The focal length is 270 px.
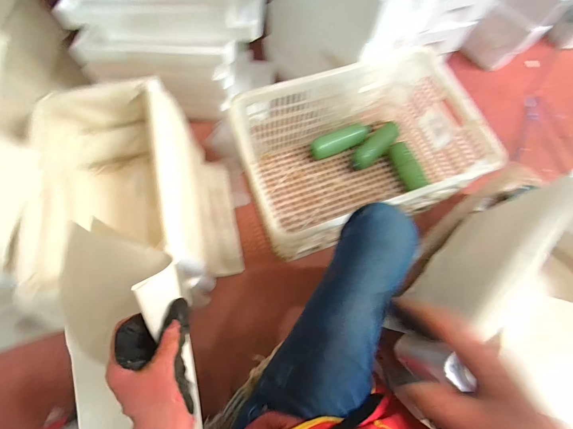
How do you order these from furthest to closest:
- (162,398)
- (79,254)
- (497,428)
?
1. (79,254)
2. (162,398)
3. (497,428)

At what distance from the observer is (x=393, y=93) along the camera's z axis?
90.6 cm

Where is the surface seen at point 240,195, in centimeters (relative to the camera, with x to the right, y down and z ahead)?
(-16.0, -6.9, 95.4)

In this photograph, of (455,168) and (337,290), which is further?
(455,168)

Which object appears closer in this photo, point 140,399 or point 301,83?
point 140,399

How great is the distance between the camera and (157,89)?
64.3cm

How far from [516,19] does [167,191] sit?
4.584 feet

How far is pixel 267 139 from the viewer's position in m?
0.89

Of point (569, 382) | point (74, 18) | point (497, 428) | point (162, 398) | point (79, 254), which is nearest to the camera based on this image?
point (497, 428)

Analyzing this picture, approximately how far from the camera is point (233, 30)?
2.262ft

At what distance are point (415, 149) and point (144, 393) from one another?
3.121 ft

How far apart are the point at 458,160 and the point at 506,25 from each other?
0.77 m

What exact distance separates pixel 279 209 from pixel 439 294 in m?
0.52

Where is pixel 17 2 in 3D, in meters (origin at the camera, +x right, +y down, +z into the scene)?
(-0.733, -0.580, 0.738)

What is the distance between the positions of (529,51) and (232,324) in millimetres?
1485

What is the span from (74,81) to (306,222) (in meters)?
0.94

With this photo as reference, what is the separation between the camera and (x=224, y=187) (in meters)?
0.95

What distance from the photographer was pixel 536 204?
514mm

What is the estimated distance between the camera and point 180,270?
0.53 metres

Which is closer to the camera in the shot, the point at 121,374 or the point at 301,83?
the point at 121,374

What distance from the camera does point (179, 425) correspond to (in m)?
0.25

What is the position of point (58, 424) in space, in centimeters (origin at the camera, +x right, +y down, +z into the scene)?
(-47.3, 43.7, 56.3)

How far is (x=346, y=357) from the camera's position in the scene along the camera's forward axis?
400 millimetres
